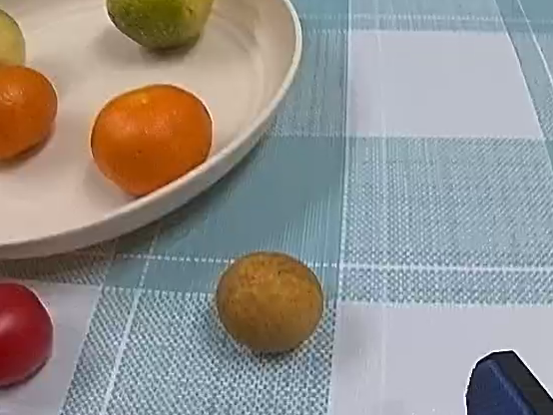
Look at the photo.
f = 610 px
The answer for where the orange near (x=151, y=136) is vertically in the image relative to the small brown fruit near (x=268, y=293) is up.
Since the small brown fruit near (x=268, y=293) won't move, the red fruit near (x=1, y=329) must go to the right in the image to meet it.
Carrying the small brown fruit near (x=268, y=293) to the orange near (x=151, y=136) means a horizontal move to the left in the frame.
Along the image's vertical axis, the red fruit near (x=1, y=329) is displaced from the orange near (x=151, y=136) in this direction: down.
